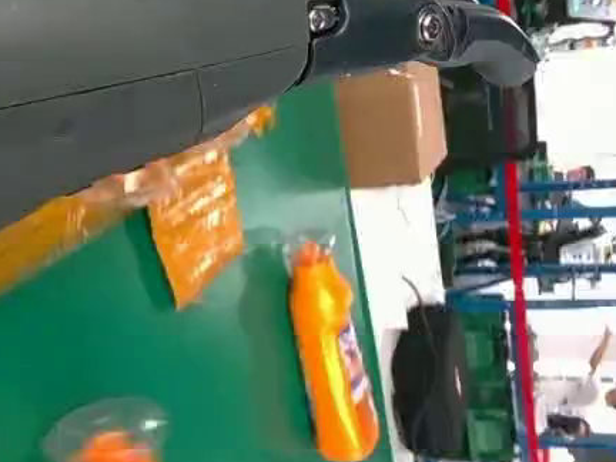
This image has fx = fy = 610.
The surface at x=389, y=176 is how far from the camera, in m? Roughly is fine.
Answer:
About 0.83 m
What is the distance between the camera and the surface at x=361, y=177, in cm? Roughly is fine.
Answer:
About 84 cm
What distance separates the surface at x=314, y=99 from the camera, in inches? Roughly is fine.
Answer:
About 30 in
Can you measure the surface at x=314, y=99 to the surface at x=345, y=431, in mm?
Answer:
About 390 mm
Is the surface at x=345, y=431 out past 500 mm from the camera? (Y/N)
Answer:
Y
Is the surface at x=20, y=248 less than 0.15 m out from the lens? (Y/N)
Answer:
N
